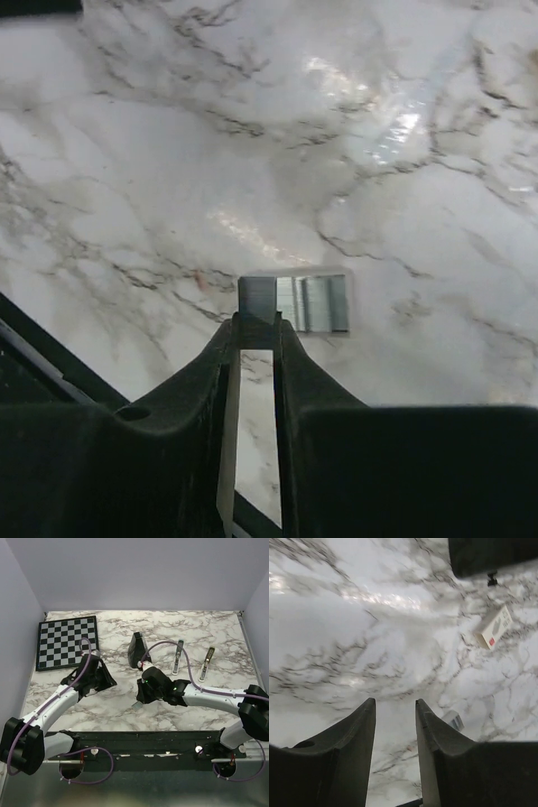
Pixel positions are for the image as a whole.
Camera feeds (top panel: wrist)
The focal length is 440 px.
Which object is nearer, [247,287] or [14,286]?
[247,287]

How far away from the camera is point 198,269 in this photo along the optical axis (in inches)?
9.12

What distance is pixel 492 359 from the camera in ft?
0.623

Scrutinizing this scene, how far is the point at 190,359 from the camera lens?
24.3 cm

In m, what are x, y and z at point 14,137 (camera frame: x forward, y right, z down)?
(0.259, -0.150, -0.077)

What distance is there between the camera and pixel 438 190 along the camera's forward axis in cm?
18.7

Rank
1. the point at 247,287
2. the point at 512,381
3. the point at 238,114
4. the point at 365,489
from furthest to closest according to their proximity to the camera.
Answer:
the point at 238,114, the point at 512,381, the point at 247,287, the point at 365,489

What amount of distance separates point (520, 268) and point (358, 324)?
0.241 feet

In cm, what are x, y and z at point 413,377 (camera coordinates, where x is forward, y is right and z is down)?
(20.3, 6.7, 5.1)

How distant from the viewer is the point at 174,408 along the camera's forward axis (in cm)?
7.6

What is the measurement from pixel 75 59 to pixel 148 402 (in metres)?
0.224

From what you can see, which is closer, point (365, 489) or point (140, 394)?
point (365, 489)

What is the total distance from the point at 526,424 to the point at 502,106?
0.582 ft

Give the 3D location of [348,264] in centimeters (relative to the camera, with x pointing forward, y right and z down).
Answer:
(20.5, 3.7, -0.2)

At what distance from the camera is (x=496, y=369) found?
19.0 centimetres

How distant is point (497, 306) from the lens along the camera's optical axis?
18.6cm

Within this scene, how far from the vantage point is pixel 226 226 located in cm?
22.3

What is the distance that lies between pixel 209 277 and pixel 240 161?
61 mm

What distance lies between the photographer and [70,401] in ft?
0.918

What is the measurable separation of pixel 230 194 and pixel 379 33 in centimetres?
9.7

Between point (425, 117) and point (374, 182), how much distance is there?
0.034m

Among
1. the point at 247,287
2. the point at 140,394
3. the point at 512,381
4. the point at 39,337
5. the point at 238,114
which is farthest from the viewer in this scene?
the point at 39,337

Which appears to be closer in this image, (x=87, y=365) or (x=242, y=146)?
(x=242, y=146)
